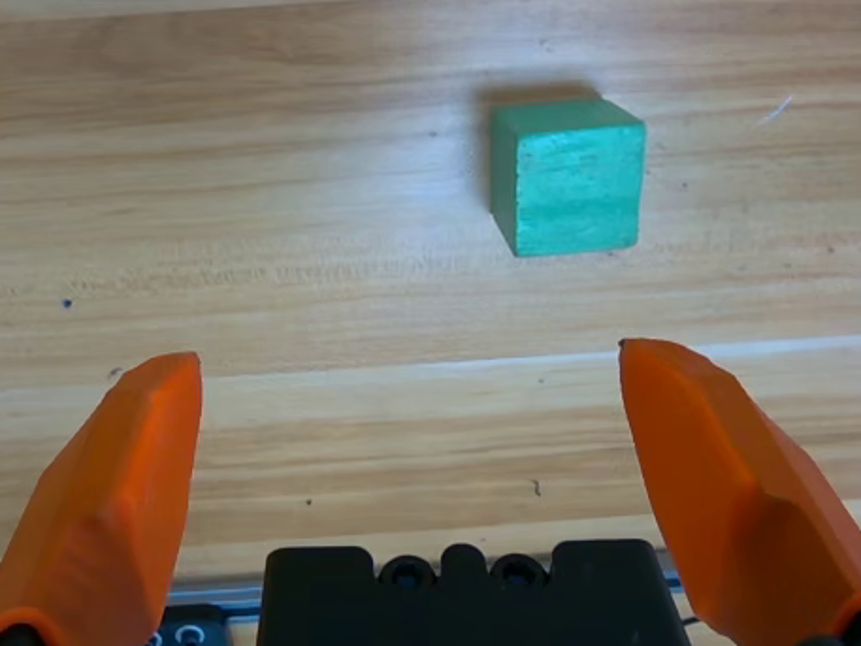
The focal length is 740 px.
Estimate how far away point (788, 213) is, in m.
0.282
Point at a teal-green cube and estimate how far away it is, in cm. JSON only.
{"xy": [568, 159], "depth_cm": 22.7}
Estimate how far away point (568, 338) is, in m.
0.304
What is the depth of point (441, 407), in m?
0.318
